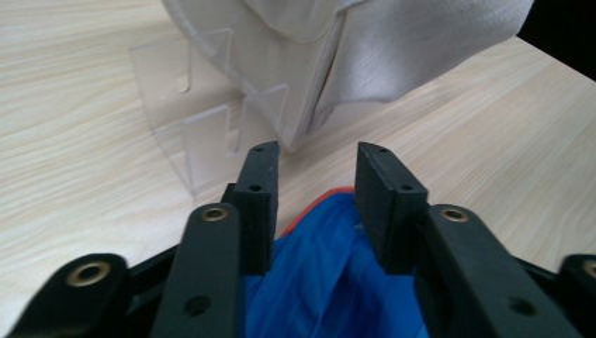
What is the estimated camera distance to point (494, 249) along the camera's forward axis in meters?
0.06

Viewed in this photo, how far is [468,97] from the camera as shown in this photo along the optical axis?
332 mm

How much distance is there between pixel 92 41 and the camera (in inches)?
10.63

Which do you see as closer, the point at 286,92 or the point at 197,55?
the point at 286,92

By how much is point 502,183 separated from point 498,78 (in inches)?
7.08

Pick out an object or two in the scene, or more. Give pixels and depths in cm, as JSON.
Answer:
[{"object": "blue fabric", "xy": [331, 275], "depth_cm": 14.3}]

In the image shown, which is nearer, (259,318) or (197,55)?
(259,318)

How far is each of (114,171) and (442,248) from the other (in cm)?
20.1

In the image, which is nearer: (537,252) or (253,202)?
(253,202)

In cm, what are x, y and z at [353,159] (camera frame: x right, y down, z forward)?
(4.4, -0.8, 24.4)

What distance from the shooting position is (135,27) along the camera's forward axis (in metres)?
0.29

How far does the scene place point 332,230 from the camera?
6.23 inches

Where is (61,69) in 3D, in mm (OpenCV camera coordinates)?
(-190, -80, 242)

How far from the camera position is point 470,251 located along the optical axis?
0.203ft

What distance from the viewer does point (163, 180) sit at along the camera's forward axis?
20.1 cm

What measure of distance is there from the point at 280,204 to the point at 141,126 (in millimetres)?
119

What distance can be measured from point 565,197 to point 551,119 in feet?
0.40

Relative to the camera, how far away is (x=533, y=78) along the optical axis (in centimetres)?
38.9
